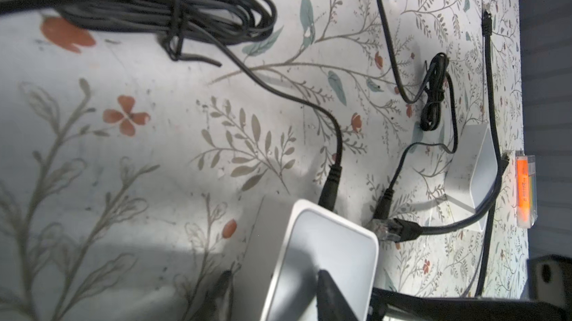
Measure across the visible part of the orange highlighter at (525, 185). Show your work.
True span ≈ 13.8 cm
Edge pixels: (524, 155), (527, 228)
Span in the image = √((527 - 524)² + (228 - 155)²) = 73 px
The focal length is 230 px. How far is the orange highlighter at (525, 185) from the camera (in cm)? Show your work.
Distance = focal length · true span / span in the image = 230 · 13.8 / 73 = 43.5 cm
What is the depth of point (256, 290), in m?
0.089
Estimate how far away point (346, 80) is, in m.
0.148
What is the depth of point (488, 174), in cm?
26.9
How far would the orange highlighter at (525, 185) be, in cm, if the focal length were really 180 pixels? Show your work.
Distance = focal length · true span / span in the image = 180 · 13.8 / 73 = 34.0 cm
